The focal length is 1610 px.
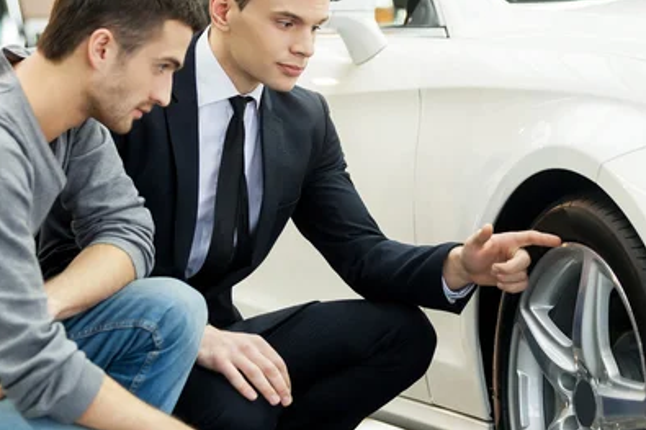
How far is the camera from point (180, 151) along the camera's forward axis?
301 cm

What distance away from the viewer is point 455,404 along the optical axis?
3.22 meters

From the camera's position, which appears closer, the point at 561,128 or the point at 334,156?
the point at 561,128

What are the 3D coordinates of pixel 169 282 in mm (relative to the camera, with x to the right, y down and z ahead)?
(-257, 112, 2692)

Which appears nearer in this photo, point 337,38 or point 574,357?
point 574,357

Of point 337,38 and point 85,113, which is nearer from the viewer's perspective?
point 85,113

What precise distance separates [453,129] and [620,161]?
22.7 inches

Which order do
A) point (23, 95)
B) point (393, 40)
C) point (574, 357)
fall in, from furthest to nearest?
point (393, 40)
point (574, 357)
point (23, 95)

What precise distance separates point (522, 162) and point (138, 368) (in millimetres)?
776

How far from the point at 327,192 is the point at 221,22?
40cm

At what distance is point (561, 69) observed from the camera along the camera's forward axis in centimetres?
281

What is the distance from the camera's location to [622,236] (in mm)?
2582

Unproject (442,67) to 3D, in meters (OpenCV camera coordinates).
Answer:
(0.23, -0.29, 3.17)

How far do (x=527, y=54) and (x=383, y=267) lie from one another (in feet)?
1.61

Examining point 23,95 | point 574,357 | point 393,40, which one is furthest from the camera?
point 393,40

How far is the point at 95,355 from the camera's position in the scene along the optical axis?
261 centimetres

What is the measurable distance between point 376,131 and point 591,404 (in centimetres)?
85

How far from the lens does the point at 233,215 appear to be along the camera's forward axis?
3.09 meters

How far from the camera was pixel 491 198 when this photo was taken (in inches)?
117

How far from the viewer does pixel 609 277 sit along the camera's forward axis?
2.69 metres

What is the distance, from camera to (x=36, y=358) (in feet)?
7.33

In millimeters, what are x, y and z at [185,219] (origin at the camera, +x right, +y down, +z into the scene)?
(-259, 9, 3030)

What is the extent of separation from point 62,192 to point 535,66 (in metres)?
0.87
